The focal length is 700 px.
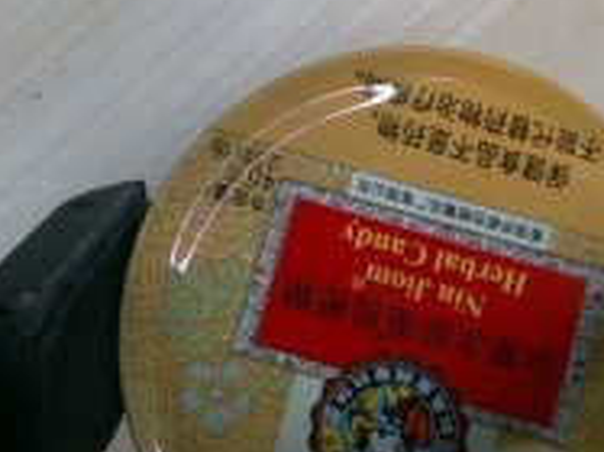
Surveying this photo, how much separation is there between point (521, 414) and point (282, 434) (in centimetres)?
2.7

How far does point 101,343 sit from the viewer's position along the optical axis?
82mm

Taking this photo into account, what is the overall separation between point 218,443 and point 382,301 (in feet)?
0.08

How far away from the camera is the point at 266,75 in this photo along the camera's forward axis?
0.483ft

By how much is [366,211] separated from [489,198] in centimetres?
1.4

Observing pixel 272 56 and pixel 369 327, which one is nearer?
pixel 369 327

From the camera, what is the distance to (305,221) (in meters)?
0.08

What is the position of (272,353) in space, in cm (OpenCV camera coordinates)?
(-0.3, 1.4, 8.0)

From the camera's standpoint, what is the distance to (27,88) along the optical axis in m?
0.15

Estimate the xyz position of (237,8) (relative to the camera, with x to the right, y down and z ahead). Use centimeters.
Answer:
(-1.4, -4.7, 14.8)

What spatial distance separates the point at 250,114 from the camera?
0.08 metres

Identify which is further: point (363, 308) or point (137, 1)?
point (137, 1)

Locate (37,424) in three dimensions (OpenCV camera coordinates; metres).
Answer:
(-0.025, 0.019, 0.069)

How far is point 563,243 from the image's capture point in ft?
0.26

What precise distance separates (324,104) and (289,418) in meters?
0.04

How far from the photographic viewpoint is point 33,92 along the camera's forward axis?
0.15m

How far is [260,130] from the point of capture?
3.20 inches

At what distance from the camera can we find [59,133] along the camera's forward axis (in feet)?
0.48

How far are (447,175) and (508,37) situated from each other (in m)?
0.08

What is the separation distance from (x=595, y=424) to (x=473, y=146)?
3.4 centimetres

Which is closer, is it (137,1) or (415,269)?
(415,269)
